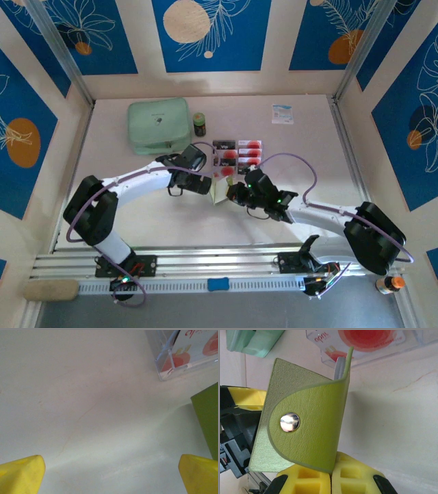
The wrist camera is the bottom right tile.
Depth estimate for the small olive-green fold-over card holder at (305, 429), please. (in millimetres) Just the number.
65

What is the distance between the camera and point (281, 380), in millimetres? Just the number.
108

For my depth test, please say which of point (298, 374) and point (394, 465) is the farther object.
point (394, 465)

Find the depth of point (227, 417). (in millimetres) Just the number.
106

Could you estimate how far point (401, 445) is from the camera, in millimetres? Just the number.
129

